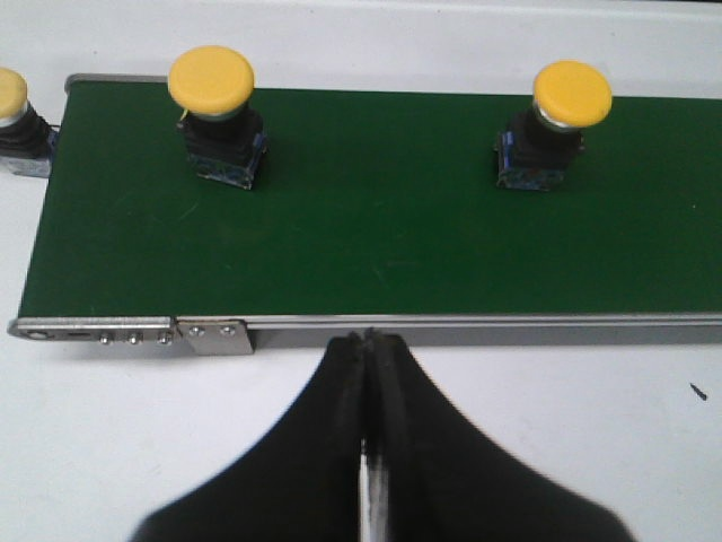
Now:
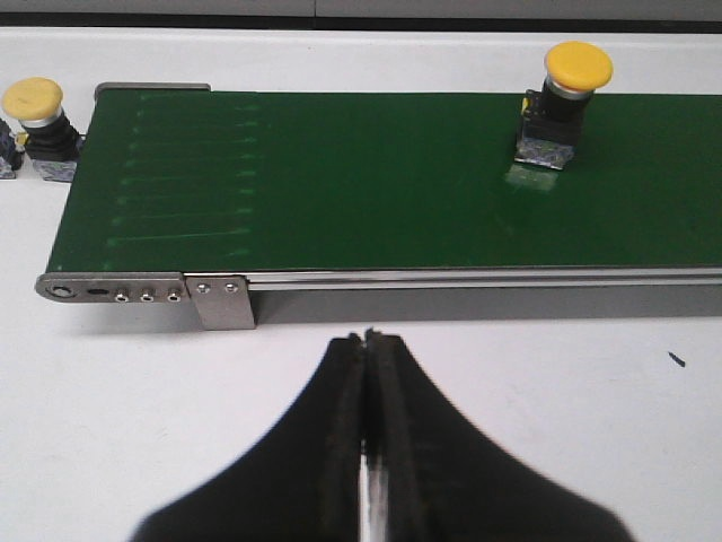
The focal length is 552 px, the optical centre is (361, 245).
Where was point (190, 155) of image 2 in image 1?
[178, 166]
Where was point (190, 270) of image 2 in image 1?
[181, 314]
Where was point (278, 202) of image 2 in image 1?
[278, 228]
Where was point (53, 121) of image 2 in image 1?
[19, 119]
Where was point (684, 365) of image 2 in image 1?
[705, 398]
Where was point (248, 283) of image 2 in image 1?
[246, 324]
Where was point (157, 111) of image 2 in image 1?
[138, 109]
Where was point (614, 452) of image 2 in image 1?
[628, 494]
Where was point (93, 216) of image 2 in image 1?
[69, 244]
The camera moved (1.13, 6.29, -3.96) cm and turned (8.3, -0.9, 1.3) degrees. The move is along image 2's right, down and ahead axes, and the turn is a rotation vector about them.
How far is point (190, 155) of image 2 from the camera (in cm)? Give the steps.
In image 1: (178, 166)
Lens distortion: small
Corrected for the turn = (178, 166) rotated by (-8.3, 0.9, -1.3) degrees = (188, 251)
Shift in y = 251 - 155 = 96 px
Pixels from centre = 251 - 245 = 6 px
Depth = (focal length * move down - pixels from centre * move ahead) / shift = (552 * 6.29 - 6 * (-3.96)) / 96 = (3472.08 - (-23.76)) / 96 = 3495.84 / 96 = 36.4 cm
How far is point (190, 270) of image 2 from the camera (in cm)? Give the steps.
In image 1: (181, 314)
Lens distortion: small
Corrected for the turn = (181, 314) rotated by (-8.3, 0.9, -1.3) degrees = (188, 401)
Shift in y = 401 - 270 = 131 px
Pixels from centre = 401 - 245 = 156 px
Depth = (focal length * move down - pixels from centre * move ahead) / shift = (552 * 6.29 - 156 * (-3.96)) / 131 = (3472.08 - (-617.76)) / 131 = 4089.84 / 131 = 31.2 cm
